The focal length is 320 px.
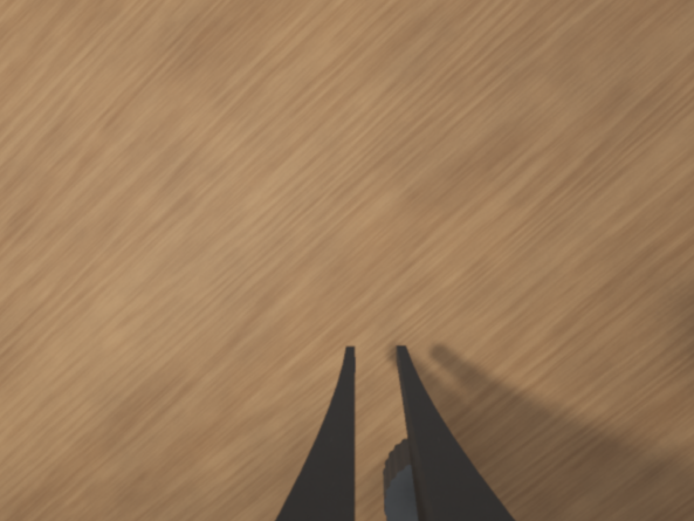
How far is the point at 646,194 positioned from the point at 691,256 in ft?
0.135

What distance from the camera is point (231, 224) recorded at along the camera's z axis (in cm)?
19.4

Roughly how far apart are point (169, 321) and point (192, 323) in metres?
0.015

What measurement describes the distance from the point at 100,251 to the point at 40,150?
72 millimetres

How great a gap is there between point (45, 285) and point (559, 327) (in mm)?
308

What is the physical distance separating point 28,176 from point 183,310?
0.127 metres

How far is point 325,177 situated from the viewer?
0.188 m

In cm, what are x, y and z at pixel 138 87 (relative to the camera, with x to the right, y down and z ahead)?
(-12.4, -10.3, 19.6)

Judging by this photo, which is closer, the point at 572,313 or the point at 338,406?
the point at 338,406

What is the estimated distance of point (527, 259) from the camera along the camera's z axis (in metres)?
0.180

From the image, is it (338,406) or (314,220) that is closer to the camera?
(338,406)

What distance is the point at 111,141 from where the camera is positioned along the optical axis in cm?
19.9

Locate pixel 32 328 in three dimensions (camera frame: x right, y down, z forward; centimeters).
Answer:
(-19.7, 4.2, 20.7)

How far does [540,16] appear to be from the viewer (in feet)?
0.573

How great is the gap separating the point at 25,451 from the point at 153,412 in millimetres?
90

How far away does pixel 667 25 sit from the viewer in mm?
169

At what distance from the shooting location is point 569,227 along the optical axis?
0.177m

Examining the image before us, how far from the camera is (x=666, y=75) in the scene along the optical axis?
17.0cm

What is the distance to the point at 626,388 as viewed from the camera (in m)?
0.177

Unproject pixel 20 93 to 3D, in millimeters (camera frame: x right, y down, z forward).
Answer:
(-200, -102, 203)
